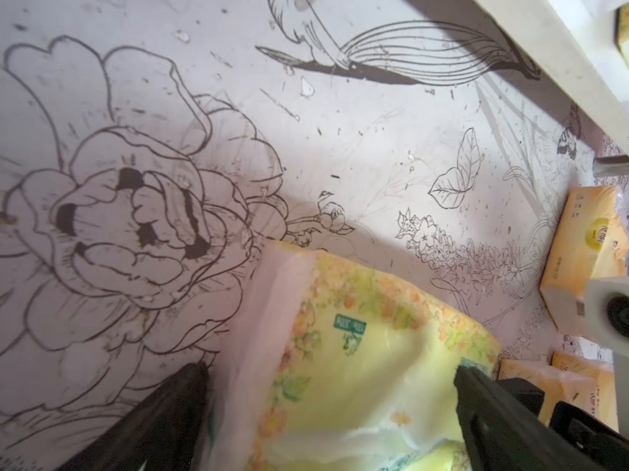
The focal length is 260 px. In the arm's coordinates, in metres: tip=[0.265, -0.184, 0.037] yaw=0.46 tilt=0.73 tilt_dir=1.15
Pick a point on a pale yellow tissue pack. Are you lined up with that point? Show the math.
Pale yellow tissue pack: pixel (592, 241)
Going straight down, the gripper lands at: (298, 350)
Error right in the image: about 0.289 m
Error up in the image: about 0.035 m
Image right, in the arm's axes = (cos(yaw), sin(yaw)) = (cos(0.46), sin(0.46)) = (0.896, 0.444)
Image up, in the arm's axes = (-sin(yaw), cos(yaw)) = (-0.444, 0.896)
Move = error right * image right + error up * image up = 0.289 * (0.896, 0.444) + 0.035 * (-0.444, 0.896) = (0.243, 0.160) m
Target = tip + move = (0.265, -0.184) + (0.243, 0.160) = (0.508, -0.024) m
Distance to move = sqrt(0.243^2 + 0.160^2) = 0.291 m
Lined up (within 0.02 m)? 0.291 >= 0.02, so no
